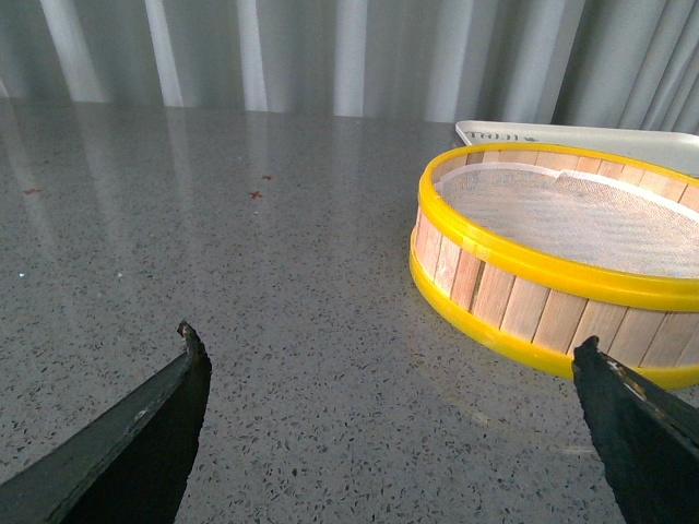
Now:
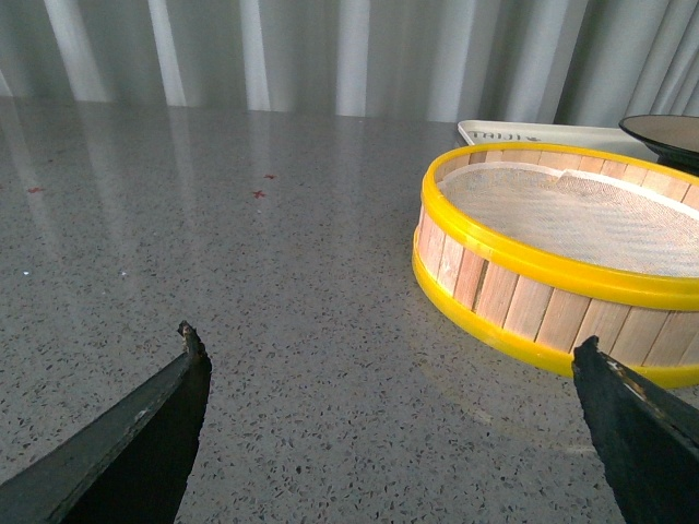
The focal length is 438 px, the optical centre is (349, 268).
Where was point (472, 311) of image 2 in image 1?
[469, 312]
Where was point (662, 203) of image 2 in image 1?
[659, 203]
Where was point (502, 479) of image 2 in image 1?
[499, 481]
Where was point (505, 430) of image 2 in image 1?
[502, 432]
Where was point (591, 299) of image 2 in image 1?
[588, 300]
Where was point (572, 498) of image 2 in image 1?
[569, 500]
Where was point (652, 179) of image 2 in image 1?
[649, 179]
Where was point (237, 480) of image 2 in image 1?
[233, 483]
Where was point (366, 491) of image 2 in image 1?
[362, 494]
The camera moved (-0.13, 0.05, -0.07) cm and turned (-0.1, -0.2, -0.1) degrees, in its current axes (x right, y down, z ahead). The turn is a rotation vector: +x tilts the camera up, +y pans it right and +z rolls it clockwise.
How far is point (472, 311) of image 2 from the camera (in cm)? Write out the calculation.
In image 1: (469, 312)
Lens distortion: small
Corrected for the turn = (469, 312) rotated by (0.1, 0.2, 0.1) degrees = (471, 311)
Disparity in x = 471 - 472 = -1 px, too small to triangulate
Depth by eye ≈ 25.5 cm
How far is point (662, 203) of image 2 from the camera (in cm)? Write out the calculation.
In image 1: (659, 203)
Lens distortion: small
Corrected for the turn = (659, 203) rotated by (0.1, 0.2, 0.1) degrees = (661, 203)
Disparity in x = 661 - 662 = -1 px, too small to triangulate
Depth by eye ≈ 34.8 cm
